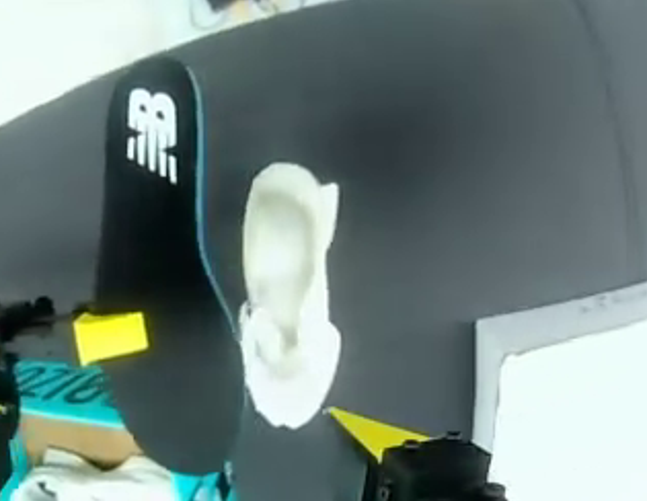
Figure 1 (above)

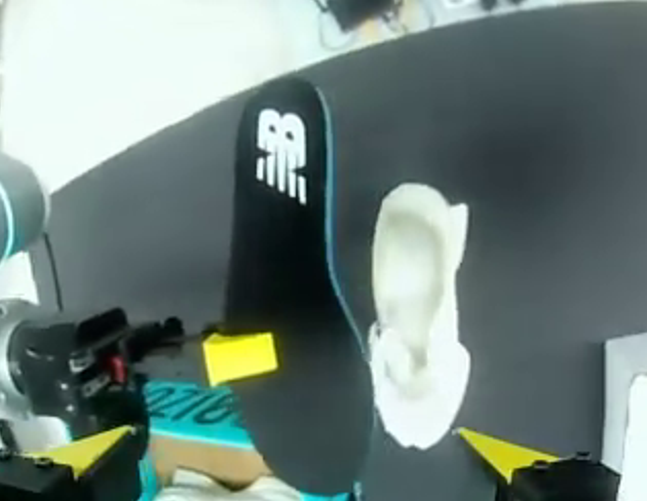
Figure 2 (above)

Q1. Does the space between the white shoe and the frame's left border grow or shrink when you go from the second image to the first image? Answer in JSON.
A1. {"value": "shrink"}

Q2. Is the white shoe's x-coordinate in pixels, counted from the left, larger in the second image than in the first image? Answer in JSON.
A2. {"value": "yes"}

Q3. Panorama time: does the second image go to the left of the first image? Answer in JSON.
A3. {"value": "yes"}

